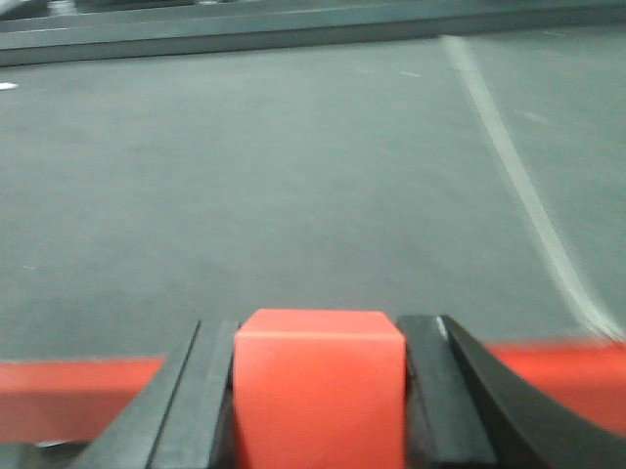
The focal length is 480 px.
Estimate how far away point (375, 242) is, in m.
0.552
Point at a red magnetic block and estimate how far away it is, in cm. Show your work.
Location: (318, 375)
Edges: (234, 389), (404, 389)
Size in pixels = 404 - 234 = 170 px
Real size ≈ 3.3 cm
Depth = focal length * real size / size in pixels = 480 * 3.3 / 170 = 9.3 cm
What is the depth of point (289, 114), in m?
0.882
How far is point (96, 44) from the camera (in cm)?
116.3
